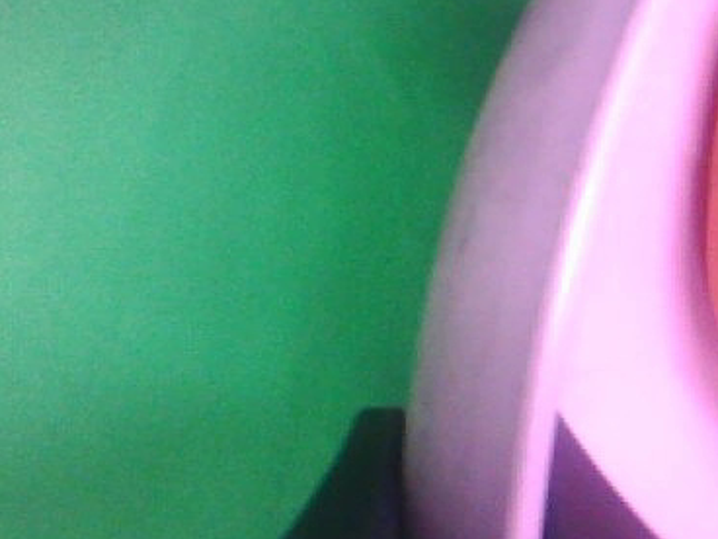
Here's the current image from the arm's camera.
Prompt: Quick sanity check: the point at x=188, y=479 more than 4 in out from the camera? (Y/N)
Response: Y

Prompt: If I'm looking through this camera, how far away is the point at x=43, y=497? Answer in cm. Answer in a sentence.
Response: The distance between the lens and the point at x=43, y=497 is 20.1 cm.

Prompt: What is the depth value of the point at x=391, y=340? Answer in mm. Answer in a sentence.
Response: The depth of the point at x=391, y=340 is 247 mm.

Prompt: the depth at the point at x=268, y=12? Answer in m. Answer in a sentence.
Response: Looking through the camera, the point at x=268, y=12 is about 0.210 m away.

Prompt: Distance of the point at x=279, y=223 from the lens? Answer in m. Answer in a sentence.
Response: The depth of the point at x=279, y=223 is 0.221 m.

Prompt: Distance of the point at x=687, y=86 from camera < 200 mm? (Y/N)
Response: Y

